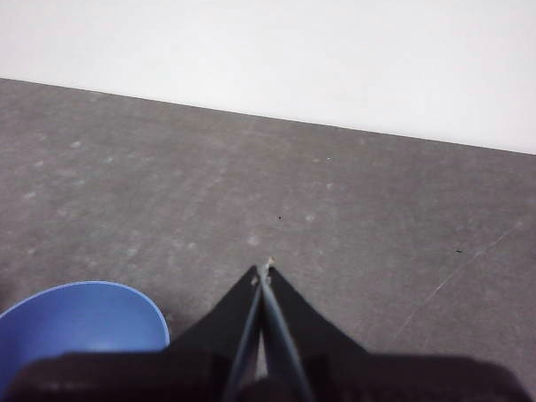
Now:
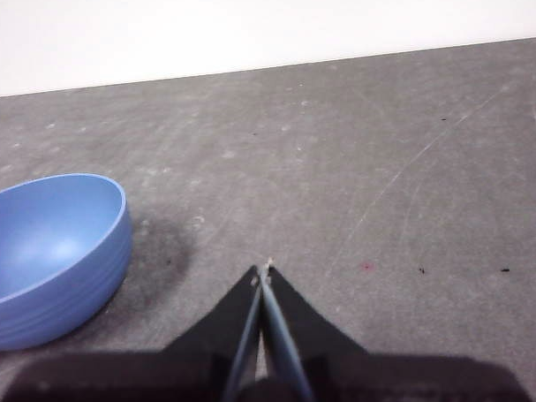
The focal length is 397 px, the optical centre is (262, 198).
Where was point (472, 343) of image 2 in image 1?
out of view
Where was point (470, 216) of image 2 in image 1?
hidden
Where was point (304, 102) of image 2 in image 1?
[329, 185]
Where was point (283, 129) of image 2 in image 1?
[308, 219]
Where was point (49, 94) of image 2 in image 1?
[74, 93]
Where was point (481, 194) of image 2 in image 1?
hidden
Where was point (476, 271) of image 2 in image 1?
out of view
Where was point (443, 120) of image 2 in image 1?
[458, 252]
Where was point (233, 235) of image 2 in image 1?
hidden
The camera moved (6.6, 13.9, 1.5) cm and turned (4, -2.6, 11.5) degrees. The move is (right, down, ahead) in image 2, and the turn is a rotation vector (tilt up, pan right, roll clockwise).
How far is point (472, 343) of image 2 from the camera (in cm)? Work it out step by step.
Same point in image 1: out of view, so can't triangulate
Estimated depth: about 23.1 cm
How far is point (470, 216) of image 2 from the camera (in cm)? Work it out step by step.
Same point in image 1: hidden, so can't triangulate
Estimated depth: about 31.9 cm
